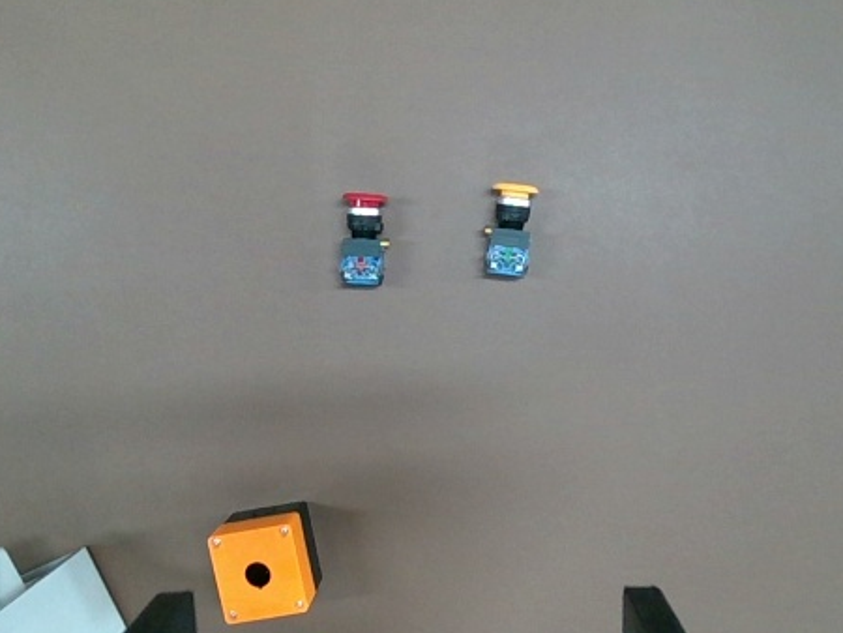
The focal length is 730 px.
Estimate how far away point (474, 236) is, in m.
0.636
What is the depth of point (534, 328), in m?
0.643
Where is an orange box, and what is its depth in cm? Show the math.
Position in the image: (263, 549)
Edge pixels: (213, 574), (314, 554)
Size in pixels = √((314 - 213)² + (574 - 554)²) = 103 px
Physical size ≈ 8.4 cm
Distance = focal length · physical size / size in pixels = 730 · 8.4 / 103 = 59.5 cm
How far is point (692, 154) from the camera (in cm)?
62.6
